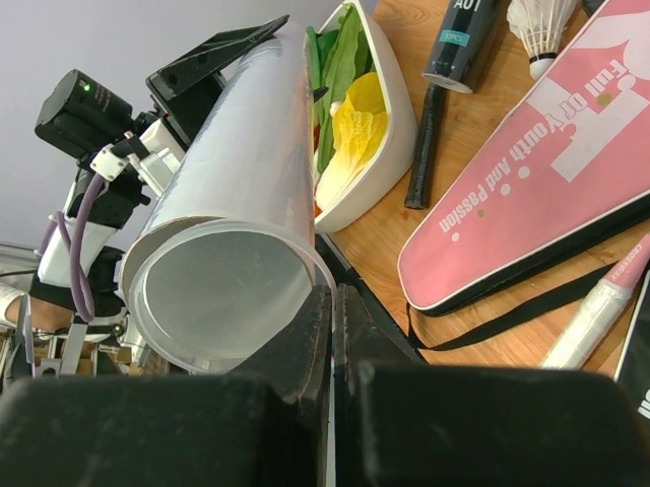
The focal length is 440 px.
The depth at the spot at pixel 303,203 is 6 in.
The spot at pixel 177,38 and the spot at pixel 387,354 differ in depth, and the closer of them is the spot at pixel 387,354.
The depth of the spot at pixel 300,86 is 11 in.
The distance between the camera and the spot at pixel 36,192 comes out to 31 in.
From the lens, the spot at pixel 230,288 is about 6 in away.
